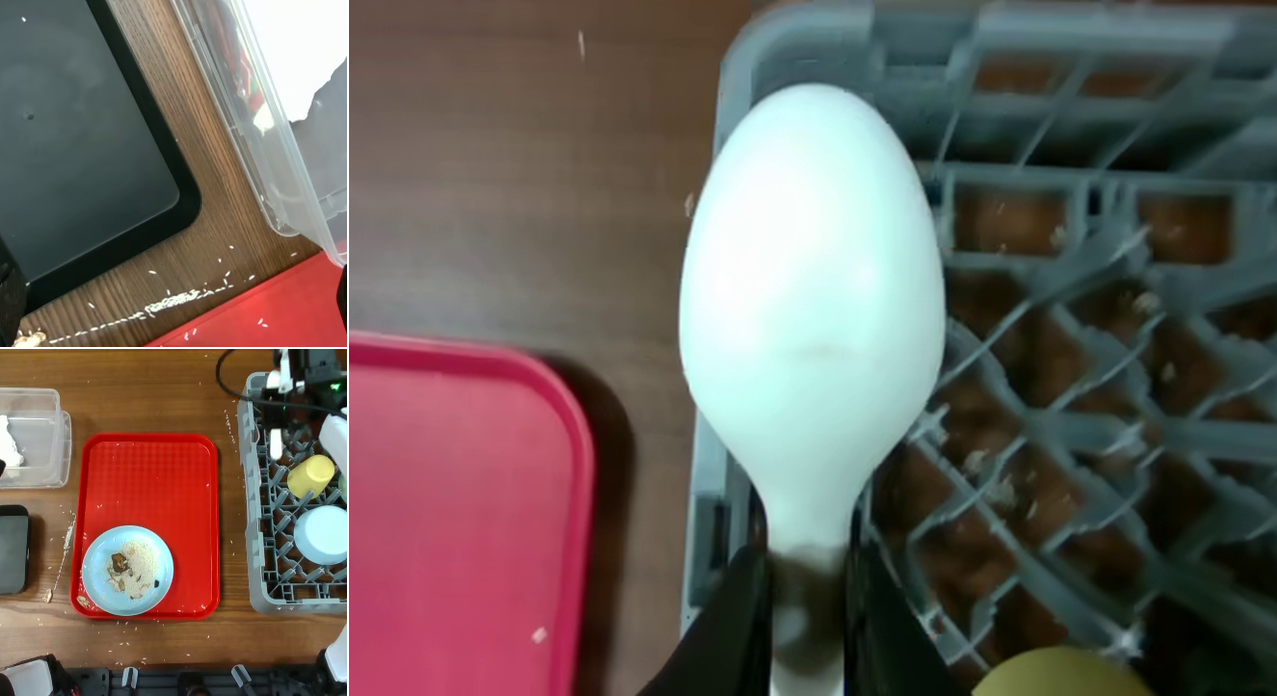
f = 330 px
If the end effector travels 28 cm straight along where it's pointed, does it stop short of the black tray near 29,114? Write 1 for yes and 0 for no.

0

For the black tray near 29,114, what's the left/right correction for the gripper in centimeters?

Left: 12.4 cm

